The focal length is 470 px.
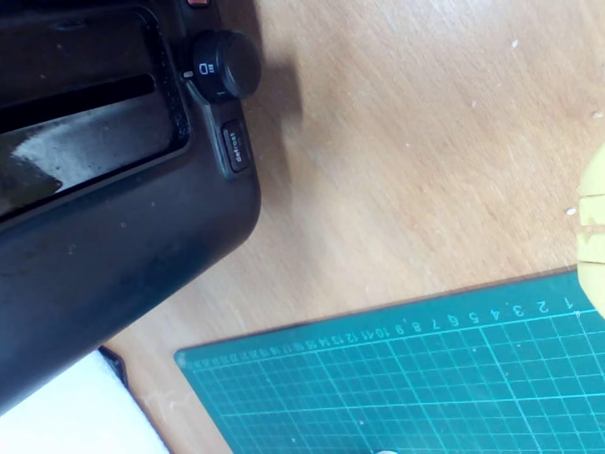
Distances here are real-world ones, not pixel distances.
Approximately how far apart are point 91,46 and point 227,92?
0.070 m

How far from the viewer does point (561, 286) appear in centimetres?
27.0

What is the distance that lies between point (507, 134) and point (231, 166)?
0.522 ft

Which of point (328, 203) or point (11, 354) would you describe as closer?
point (11, 354)

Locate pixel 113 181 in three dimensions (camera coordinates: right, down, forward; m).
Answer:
(-0.087, -0.021, 0.222)

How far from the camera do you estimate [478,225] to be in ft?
0.930

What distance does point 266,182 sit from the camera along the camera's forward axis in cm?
35.9

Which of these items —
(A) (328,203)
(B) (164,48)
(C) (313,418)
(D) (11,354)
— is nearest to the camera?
(D) (11,354)

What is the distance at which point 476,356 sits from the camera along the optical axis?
1.049ft

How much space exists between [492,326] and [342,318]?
0.379 ft

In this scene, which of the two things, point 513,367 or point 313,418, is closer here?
point 513,367

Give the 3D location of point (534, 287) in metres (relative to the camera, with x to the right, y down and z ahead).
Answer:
(0.140, 0.036, 0.278)

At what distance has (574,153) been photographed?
241 millimetres

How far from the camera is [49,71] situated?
0.660ft

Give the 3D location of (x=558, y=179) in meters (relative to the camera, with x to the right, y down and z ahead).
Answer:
(0.137, -0.026, 0.250)

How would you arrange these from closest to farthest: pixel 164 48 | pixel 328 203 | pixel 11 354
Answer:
pixel 11 354 → pixel 164 48 → pixel 328 203

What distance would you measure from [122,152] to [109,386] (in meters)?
0.454

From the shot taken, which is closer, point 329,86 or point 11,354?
point 11,354

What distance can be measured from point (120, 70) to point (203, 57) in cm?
4.5

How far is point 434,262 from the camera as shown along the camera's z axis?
31.0 centimetres

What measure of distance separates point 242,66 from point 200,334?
12.13 inches

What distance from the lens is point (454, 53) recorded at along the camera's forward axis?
0.833 feet

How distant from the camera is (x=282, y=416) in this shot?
0.466 metres
